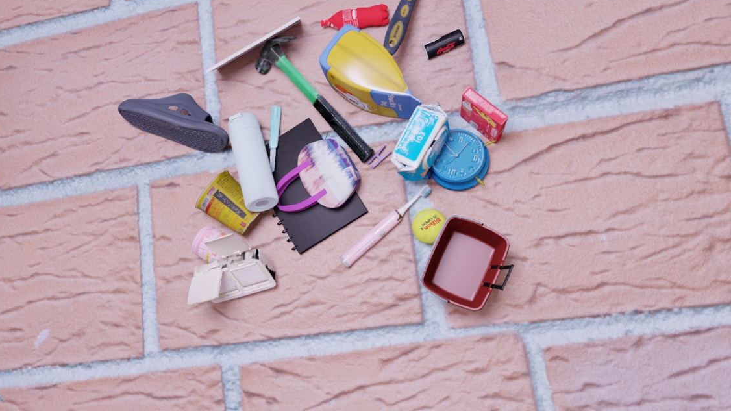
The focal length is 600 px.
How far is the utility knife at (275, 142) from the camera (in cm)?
122.0
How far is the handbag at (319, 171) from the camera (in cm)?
116.6
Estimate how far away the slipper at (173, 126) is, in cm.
125.6
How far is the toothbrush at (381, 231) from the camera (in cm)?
114.8
